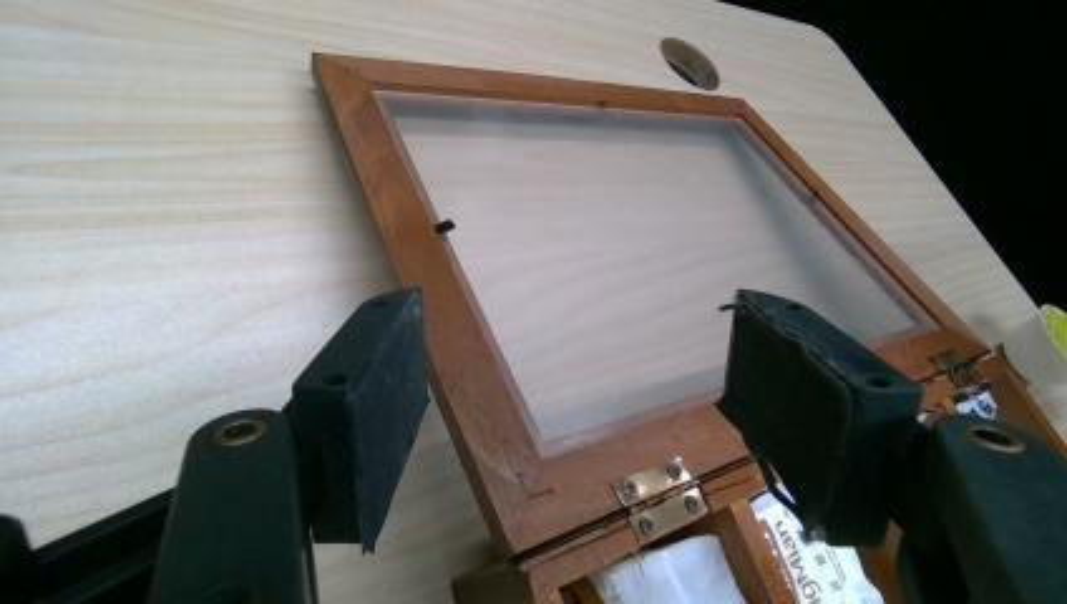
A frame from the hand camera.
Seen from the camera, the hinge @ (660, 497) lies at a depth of 14 centimetres.
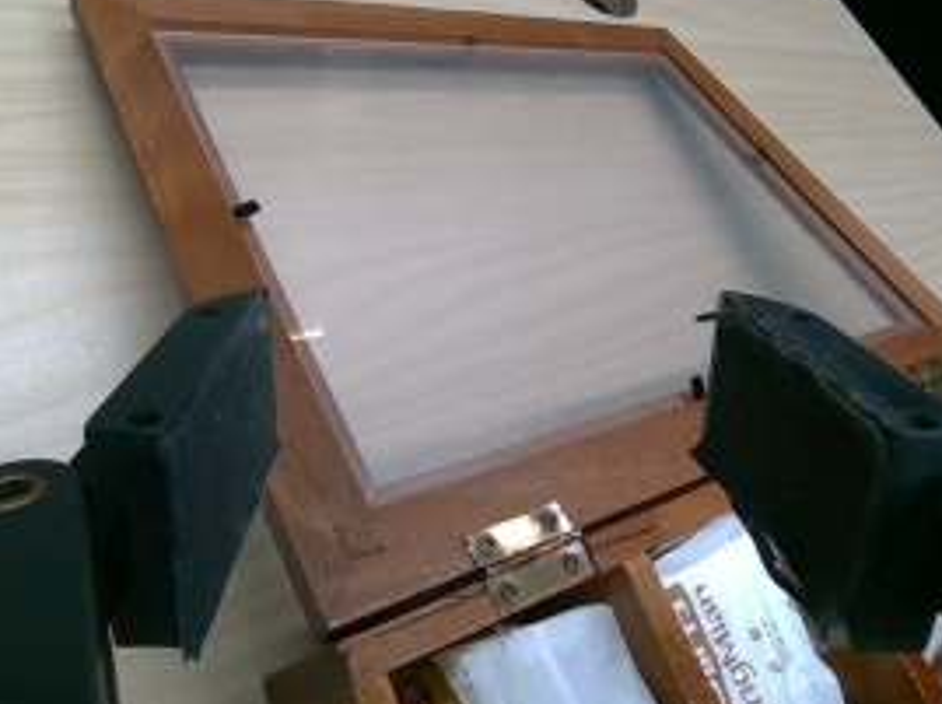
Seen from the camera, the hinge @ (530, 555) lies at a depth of 15 centimetres.
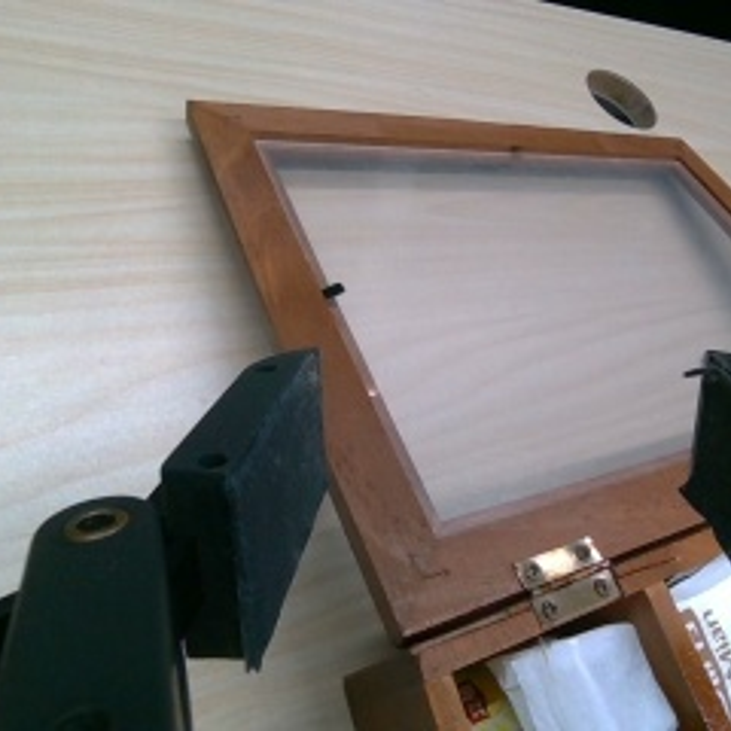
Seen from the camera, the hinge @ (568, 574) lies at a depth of 15 centimetres.
